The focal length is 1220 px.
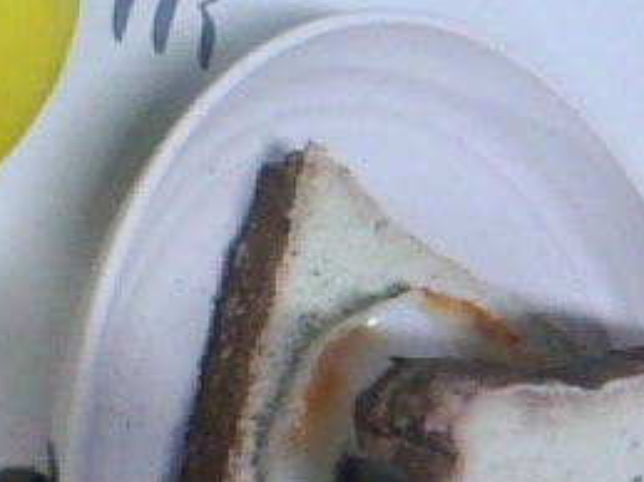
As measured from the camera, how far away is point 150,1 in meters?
0.25

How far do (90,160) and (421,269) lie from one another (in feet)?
0.24

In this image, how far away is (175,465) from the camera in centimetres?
23.8

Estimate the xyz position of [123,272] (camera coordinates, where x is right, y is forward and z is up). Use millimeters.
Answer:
(-37, 223, -6)

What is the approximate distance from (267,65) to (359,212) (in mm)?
35

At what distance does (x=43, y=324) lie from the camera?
21.7cm

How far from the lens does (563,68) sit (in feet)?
1.19

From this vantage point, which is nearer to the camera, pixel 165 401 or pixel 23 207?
pixel 23 207

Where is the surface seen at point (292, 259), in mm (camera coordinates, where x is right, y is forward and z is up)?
(-6, 234, -4)

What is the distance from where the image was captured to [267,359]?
0.23 m

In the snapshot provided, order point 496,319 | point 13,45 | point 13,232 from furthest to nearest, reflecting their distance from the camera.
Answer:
point 496,319 > point 13,232 > point 13,45

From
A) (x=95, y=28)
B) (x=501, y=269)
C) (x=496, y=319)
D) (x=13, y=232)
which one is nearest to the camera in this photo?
(x=13, y=232)

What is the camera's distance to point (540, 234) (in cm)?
31.4

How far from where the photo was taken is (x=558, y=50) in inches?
14.25

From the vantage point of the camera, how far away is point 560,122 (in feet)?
0.98

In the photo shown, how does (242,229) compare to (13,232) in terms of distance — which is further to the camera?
(242,229)

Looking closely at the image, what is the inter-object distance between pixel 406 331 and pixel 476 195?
0.08 m

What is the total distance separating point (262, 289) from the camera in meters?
0.23

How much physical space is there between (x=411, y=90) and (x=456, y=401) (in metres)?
0.10

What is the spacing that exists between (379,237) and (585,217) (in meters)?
0.09

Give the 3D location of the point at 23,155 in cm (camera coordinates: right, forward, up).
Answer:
(-5.4, 21.9, 1.6)

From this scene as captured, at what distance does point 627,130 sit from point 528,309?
0.324 ft

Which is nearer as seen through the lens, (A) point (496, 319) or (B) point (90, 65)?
(B) point (90, 65)
